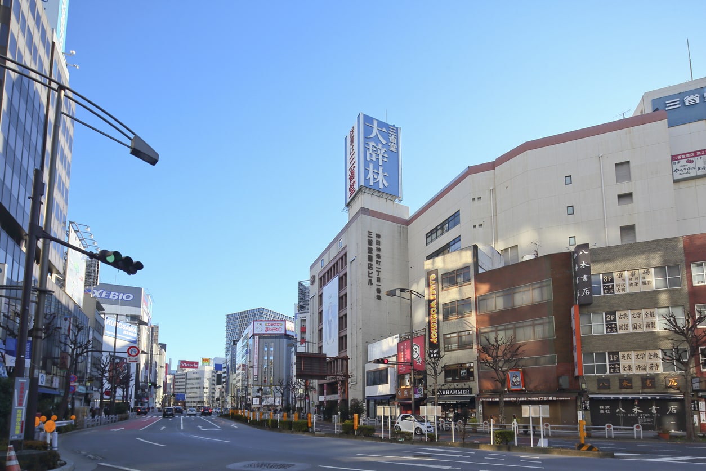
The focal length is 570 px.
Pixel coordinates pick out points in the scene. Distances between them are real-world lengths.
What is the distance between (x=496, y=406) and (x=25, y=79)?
1952 inches

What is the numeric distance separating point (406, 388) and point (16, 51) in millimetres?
51251

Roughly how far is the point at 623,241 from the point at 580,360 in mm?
15116

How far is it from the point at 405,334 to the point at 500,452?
42647 millimetres

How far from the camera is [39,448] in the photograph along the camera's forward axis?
54.7 ft

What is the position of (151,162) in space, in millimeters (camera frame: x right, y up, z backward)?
(-5347, 1931, -15062)

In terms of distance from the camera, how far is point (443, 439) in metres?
33.3

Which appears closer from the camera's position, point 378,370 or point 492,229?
point 492,229

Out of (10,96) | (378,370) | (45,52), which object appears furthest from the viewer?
(378,370)

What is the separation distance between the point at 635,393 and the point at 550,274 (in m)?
11.2

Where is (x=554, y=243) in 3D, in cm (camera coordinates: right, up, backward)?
(2035, -83, -5750)

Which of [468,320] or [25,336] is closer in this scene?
[25,336]

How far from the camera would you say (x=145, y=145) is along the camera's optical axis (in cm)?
1480

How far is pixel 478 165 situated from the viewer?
224 feet

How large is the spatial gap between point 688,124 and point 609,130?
25.2 ft

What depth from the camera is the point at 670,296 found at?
1709 inches

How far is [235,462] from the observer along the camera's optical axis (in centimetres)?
1866

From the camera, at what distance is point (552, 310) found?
48062 millimetres

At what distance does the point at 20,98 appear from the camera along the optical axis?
4453 centimetres

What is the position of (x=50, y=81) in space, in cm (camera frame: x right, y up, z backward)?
(-772, 394, -1454)

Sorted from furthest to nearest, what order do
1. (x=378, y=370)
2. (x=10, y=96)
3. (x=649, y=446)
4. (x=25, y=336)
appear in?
1. (x=378, y=370)
2. (x=10, y=96)
3. (x=649, y=446)
4. (x=25, y=336)

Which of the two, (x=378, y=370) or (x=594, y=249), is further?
(x=378, y=370)

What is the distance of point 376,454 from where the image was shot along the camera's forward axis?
22.0 metres
